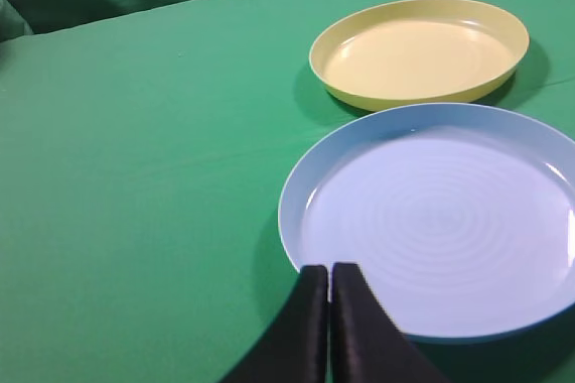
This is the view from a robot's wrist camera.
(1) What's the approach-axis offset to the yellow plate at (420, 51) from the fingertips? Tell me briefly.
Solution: 0.397m.
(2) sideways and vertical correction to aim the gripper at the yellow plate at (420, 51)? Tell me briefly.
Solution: Approximately 0.092m to the right and 0.006m up.
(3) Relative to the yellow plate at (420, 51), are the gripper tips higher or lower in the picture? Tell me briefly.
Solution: In the picture, the gripper tips appear lower than the yellow plate at (420, 51).
